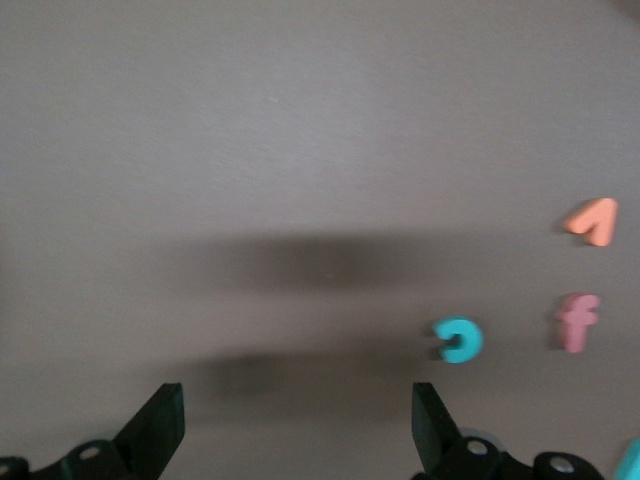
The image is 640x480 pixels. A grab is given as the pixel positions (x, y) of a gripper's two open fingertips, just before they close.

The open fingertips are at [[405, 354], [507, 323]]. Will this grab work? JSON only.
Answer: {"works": true}

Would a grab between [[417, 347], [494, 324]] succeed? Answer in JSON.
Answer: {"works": true}

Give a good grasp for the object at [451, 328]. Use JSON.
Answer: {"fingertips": [[425, 366], [484, 307]]}

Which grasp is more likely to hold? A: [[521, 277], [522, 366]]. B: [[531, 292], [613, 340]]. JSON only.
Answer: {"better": "B", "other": "misses"}

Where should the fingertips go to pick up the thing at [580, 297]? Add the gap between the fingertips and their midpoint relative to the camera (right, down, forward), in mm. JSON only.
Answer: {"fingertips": [[539, 299], [602, 340]], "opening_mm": 46, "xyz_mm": [139, 42, 215]}

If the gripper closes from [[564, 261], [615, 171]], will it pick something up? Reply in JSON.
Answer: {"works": true}

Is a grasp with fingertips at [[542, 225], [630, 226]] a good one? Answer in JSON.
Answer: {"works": true}

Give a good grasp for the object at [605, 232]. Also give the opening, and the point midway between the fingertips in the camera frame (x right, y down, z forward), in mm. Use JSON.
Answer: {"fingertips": [[568, 278], [612, 156]], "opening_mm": 68, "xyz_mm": [144, -14, 208]}

